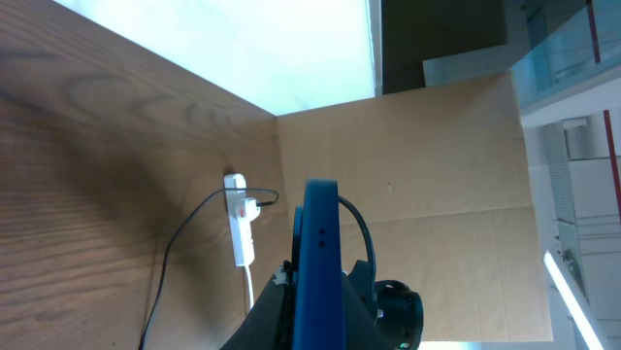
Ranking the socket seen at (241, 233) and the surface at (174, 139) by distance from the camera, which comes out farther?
The socket seen at (241, 233).
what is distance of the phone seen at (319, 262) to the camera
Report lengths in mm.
79 mm.
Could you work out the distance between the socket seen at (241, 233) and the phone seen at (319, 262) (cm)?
64.8 cm.
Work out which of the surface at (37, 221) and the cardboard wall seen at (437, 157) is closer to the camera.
The surface at (37, 221).
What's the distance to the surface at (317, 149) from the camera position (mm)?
1083 mm.
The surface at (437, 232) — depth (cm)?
98.3 cm.
